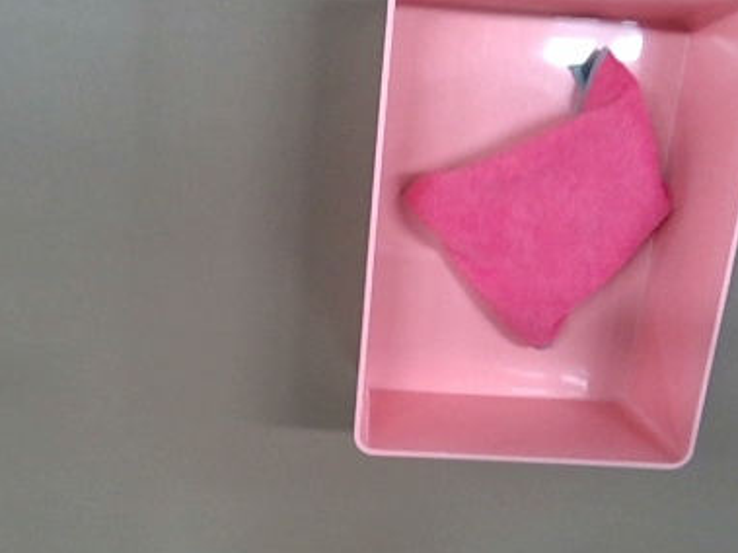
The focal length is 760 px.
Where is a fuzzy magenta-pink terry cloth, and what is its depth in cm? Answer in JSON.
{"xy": [544, 219], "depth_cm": 55.6}
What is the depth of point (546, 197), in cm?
55.1
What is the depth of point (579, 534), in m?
0.655
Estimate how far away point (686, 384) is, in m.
0.532
